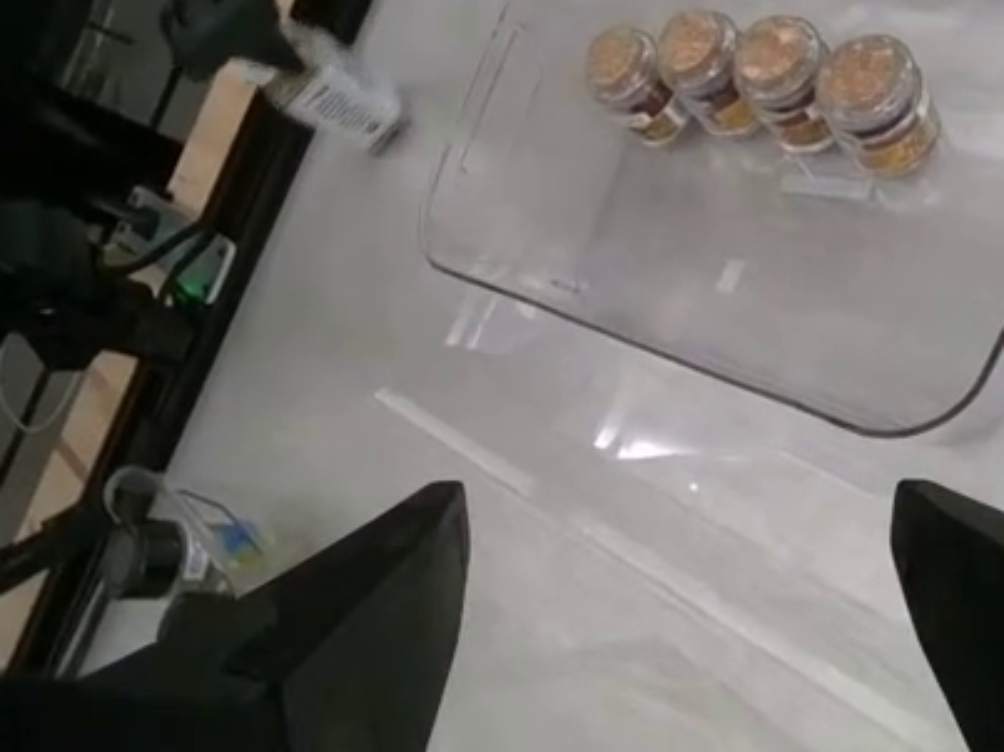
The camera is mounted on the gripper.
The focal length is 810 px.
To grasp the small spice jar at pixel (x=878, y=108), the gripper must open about 3.9 cm.
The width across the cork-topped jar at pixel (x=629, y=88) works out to 3.1 cm.
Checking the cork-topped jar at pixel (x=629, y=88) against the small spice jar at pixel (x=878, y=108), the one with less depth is the small spice jar.
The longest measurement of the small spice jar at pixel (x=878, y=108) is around 6.1 cm.
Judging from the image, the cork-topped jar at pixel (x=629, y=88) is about 6.2 cm long.
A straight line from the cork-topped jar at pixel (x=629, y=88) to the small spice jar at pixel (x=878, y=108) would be 12.2 cm long.
